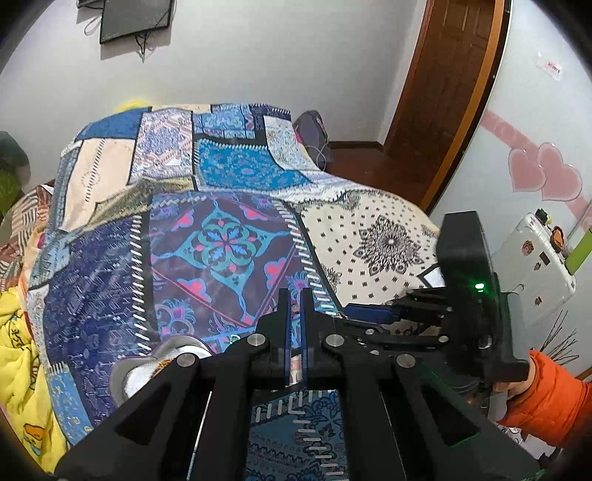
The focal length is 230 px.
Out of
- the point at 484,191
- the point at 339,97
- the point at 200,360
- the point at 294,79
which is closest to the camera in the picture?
the point at 200,360

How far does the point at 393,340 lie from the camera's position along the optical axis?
14.3 cm

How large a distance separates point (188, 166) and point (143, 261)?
352 mm

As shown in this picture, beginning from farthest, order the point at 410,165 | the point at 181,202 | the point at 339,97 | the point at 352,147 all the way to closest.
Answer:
1. the point at 352,147
2. the point at 410,165
3. the point at 339,97
4. the point at 181,202

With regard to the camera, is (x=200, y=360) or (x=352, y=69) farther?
(x=352, y=69)

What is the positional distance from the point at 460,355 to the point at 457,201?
1.19 metres

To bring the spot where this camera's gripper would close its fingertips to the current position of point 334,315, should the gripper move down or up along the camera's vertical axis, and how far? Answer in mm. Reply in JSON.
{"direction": "down", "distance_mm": 50}

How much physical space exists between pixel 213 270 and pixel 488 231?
1.16 m

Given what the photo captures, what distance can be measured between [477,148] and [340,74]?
1117 millimetres

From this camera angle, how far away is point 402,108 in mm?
1677

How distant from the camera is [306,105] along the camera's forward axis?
146.5cm

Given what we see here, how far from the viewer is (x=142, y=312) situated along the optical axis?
18.1 centimetres

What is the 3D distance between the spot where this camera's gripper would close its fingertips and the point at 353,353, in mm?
65

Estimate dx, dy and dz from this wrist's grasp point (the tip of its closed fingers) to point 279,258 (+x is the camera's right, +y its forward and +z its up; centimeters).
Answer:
(-2.0, 13.6, 1.2)

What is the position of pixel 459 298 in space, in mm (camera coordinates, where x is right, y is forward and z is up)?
(87, 97, -32)

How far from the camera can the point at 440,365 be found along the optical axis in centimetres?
10.0

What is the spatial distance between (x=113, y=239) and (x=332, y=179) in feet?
1.57

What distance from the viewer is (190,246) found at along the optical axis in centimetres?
23.9

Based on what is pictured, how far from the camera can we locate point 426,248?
0.29 metres

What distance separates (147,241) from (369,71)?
6.405 feet

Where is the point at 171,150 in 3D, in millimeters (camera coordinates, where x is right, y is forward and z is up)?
(-321, 484, 224)

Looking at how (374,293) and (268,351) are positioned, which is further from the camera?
(374,293)

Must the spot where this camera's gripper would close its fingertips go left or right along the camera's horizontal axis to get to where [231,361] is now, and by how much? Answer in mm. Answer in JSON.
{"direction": "left", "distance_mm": 21}

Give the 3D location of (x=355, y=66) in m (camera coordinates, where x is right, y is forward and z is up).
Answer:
(0.443, 1.336, 1.319)

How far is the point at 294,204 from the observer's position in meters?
0.34

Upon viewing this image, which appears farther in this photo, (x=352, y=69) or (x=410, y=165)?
(x=410, y=165)

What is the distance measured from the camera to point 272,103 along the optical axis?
4.408 feet
